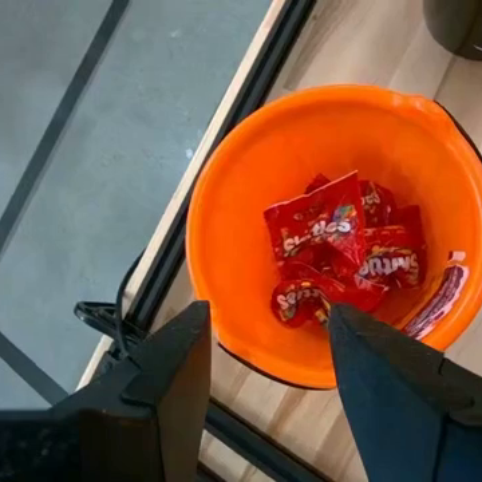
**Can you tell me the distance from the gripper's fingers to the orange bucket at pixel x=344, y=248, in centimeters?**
17.4 centimeters

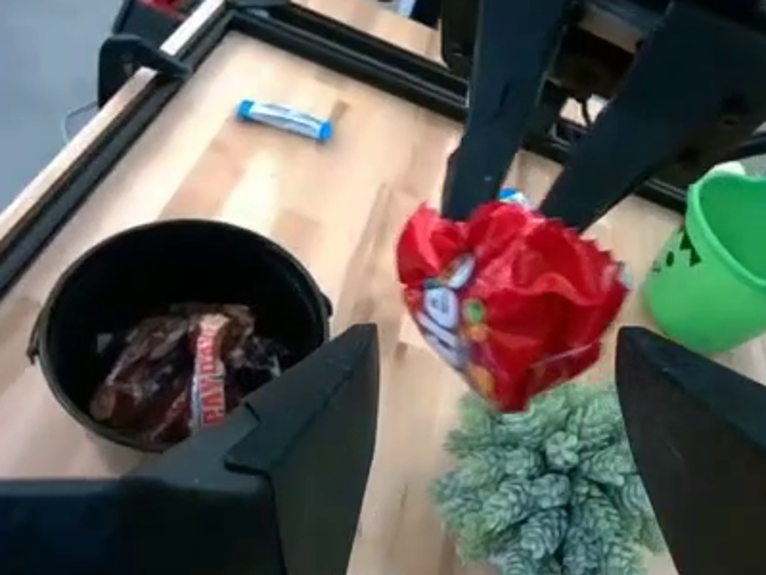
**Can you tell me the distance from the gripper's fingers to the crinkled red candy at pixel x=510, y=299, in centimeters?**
1.1 centimeters

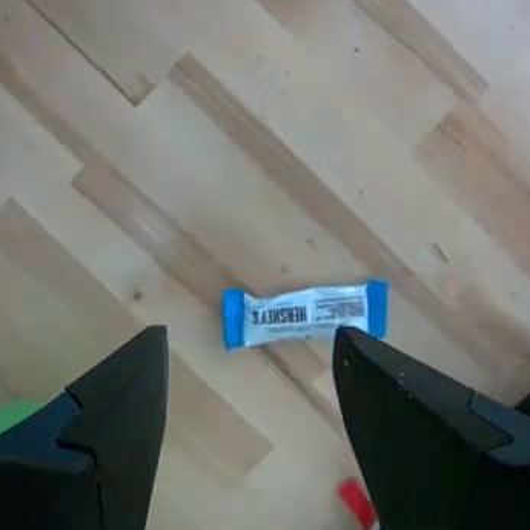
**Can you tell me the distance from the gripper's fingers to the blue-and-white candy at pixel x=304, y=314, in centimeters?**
17.6 centimeters

